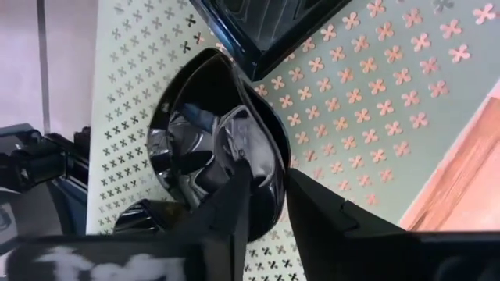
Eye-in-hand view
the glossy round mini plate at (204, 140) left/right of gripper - left
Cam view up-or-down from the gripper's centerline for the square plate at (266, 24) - up
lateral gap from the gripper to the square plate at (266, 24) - 3 millimeters left
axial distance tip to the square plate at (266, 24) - 38 millimeters
